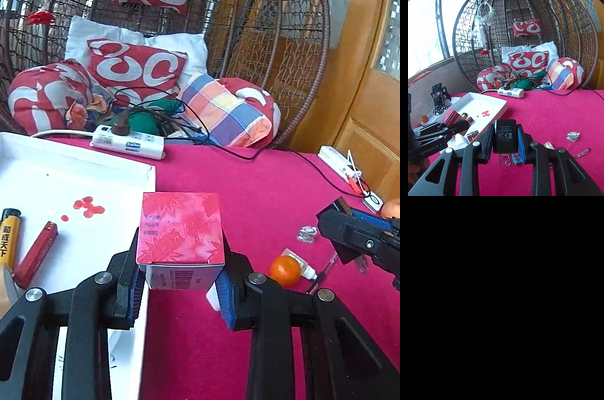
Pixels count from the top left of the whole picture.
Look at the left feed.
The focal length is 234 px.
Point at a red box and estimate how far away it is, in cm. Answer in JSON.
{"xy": [180, 235], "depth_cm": 8.4}
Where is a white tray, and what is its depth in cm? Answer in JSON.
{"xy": [37, 174], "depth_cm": 28.9}
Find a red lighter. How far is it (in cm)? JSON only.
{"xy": [37, 256], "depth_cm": 18.6}
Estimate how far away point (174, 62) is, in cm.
80.2
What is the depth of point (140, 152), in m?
0.39
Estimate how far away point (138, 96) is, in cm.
75.0
